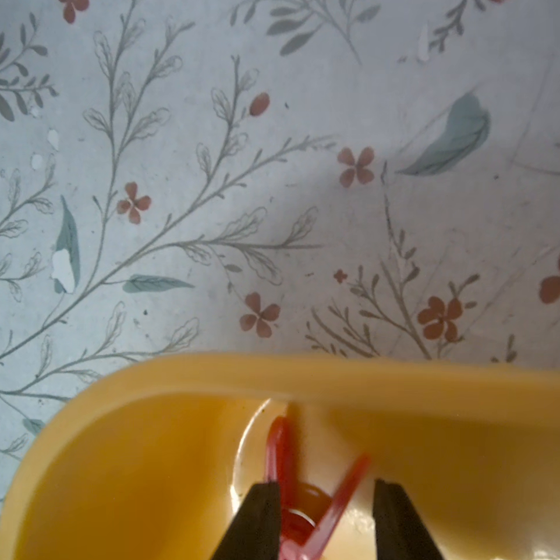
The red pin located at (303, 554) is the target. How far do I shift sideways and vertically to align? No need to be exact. left by 0.01 m, then down by 0.03 m
